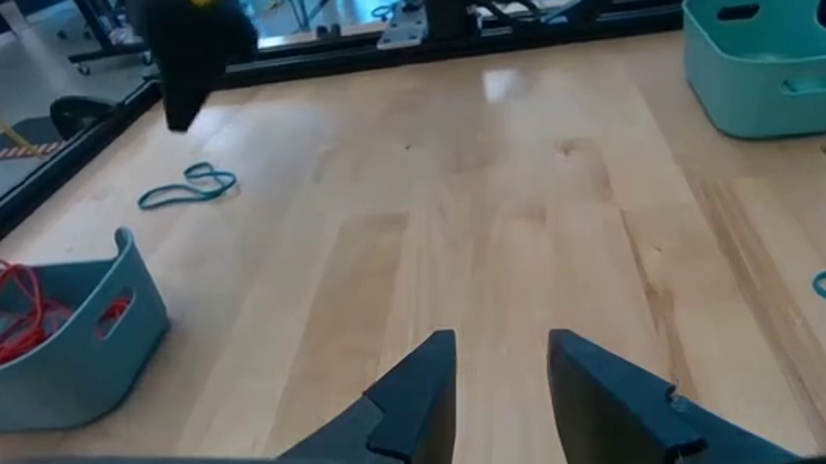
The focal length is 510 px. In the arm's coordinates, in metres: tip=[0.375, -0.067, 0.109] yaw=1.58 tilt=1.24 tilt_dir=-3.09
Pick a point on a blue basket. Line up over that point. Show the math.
Blue basket: pixel (60, 386)
Going straight down, the gripper lands: below the image
Gap right in the image ≈ -0.205 m
Gap up in the image ≈ 0.075 m
Image right, in the arm's axes = (cos(yaw), sin(yaw)) = (cos(1.58), sin(1.58)) = (-0.009, 1.000)
Image up, in the arm's axes = (-sin(yaw), cos(yaw)) = (-1.000, -0.009)
Move = gap right × image right + gap up × image up = -0.205 × (-0.009, 1.000) + 0.075 × (-1.000, -0.009) = (-0.073, -0.206) m
Goal = tip + move = (0.375, -0.067) + (-0.073, -0.206) = (0.302, -0.273) m
Length of the move = √((-0.073)² + (-0.206)²) = 0.219 m
Already lined up (within 0.02 m)? 0.219 ≥ 0.02, so no
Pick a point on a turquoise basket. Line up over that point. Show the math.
Turquoise basket: pixel (781, 79)
Going straight down, the gripper lands: below the image
Gap right in the image ≈ 0.193 m
Gap up in the image ≈ 0.253 m
Image right, in the arm's axes = (cos(yaw), sin(yaw)) = (cos(1.58), sin(1.58)) = (-0.009, 1.000)
Image up, in the arm's axes = (-sin(yaw), cos(yaw)) = (-1.000, -0.009)
Move = gap right × image right + gap up × image up = 0.193 × (-0.009, 1.000) + 0.253 × (-1.000, -0.009) = (-0.255, 0.191) m
Goal = tip + move = (0.375, -0.067) + (-0.255, 0.191) = (0.120, 0.124) m
Length of the move = √((-0.255)² + 0.191²) = 0.319 m
Already lined up (within 0.02 m)? 0.319 ≥ 0.02, so no
